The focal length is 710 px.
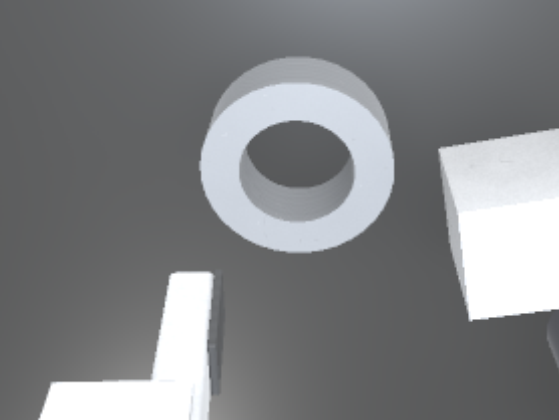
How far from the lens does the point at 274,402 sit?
27.1cm

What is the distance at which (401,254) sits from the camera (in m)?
0.232

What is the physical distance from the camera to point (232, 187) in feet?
0.654

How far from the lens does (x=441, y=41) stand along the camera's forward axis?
19.3cm

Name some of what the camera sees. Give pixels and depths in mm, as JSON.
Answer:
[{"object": "cube", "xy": [523, 224], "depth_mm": 181}]
